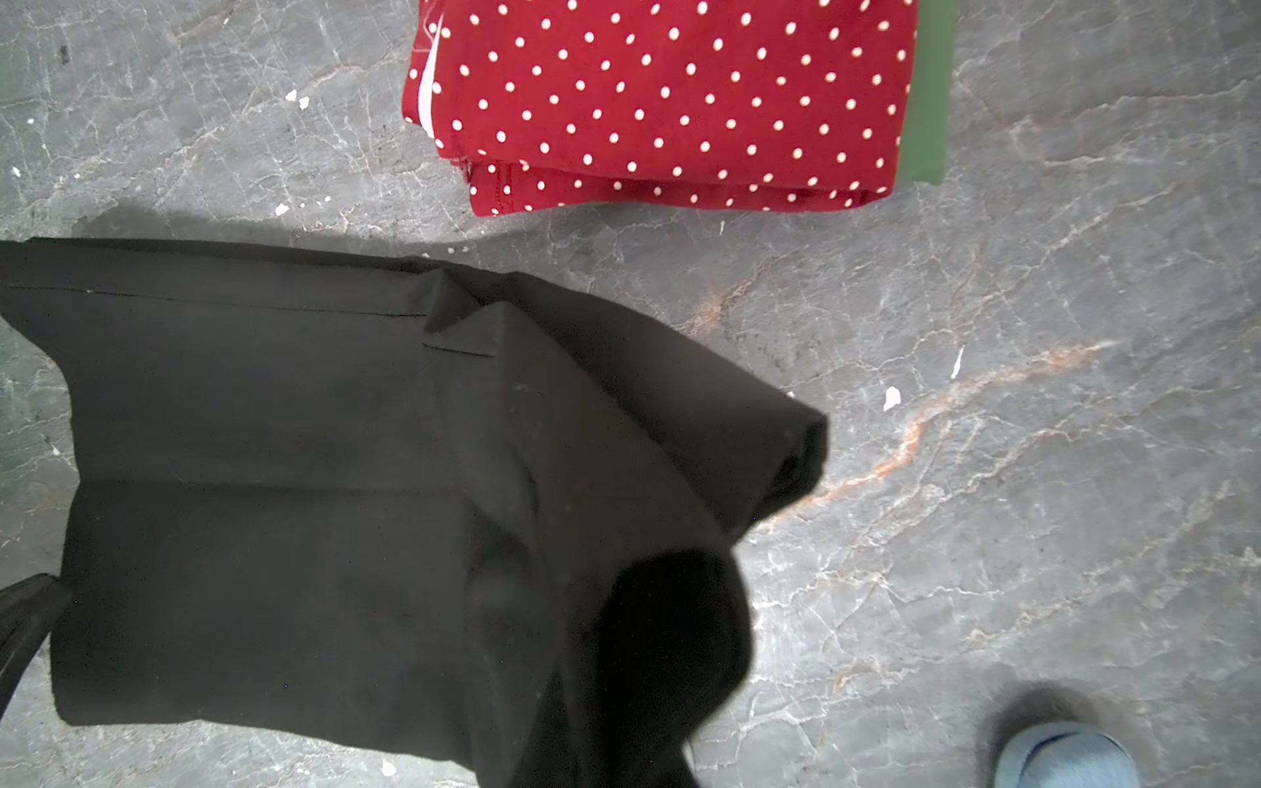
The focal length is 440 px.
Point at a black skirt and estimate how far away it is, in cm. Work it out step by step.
Position in the image: (272, 478)
Opposite edges: (367, 748), (423, 262)
Span in the image = sqrt((423 - 367)^2 + (748 - 262)^2) = 489 px
Real span ≈ 24.5 cm
Depth = focal length * real span / span in the image = 440 * 24.5 / 489 = 22.0 cm
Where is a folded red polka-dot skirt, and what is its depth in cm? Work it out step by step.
Position in the image: (683, 103)
Opposite edges: (402, 108), (907, 108)
Span in the image = 907 - 402 = 505 px
Real span ≈ 19.9 cm
Depth = focal length * real span / span in the image = 440 * 19.9 / 505 = 17.3 cm
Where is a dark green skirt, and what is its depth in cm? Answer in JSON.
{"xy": [929, 103], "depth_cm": 20.4}
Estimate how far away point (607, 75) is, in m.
0.165
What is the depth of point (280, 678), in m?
0.240
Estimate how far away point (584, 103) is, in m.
0.167
